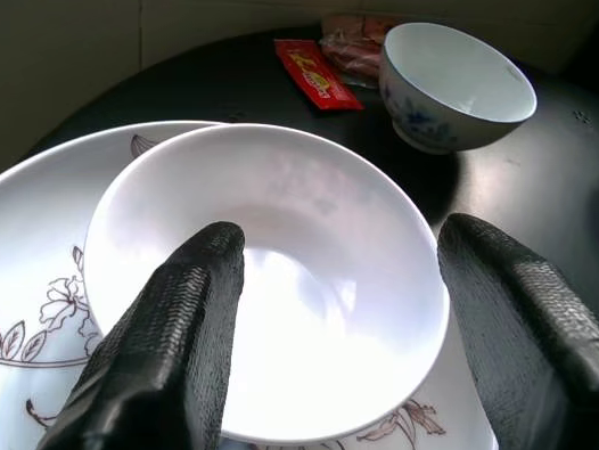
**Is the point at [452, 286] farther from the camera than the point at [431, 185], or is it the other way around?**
the point at [431, 185]

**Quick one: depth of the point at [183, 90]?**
30.2 cm

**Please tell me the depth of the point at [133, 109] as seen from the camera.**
28.1 cm

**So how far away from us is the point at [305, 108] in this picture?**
32.1 cm

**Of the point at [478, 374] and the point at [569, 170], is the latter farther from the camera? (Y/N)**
Y

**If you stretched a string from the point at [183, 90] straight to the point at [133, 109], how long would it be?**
3.8 cm

